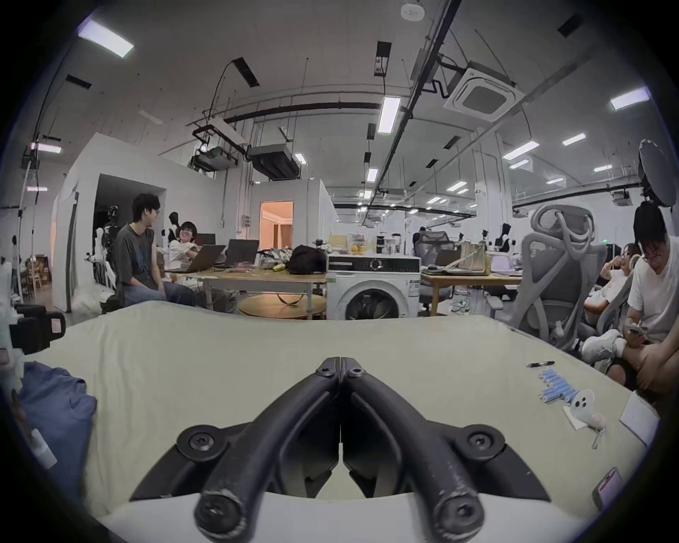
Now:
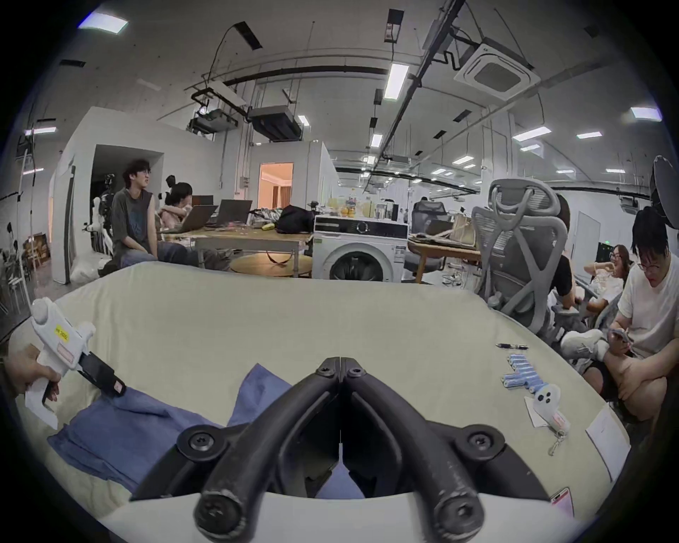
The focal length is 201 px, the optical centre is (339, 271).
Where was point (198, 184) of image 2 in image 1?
[201, 222]
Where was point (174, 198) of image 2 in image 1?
[175, 235]
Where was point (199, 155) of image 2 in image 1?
[200, 193]
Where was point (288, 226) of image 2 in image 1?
[300, 266]
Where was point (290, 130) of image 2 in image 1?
[288, 168]
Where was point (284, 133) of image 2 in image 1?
[282, 172]
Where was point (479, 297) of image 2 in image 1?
[501, 323]
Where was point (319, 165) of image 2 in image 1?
[318, 203]
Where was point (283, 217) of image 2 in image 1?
[294, 257]
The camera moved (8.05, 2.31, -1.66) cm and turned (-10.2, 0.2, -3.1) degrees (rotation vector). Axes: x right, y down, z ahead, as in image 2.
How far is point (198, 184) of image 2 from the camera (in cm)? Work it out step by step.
In image 1: (201, 222)
Lens distortion: too large to triangulate
Depth ~ 432.0 cm
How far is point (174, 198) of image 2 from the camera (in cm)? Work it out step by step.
In image 1: (175, 235)
Lens distortion: too large to triangulate
Depth ~ 150.2 cm
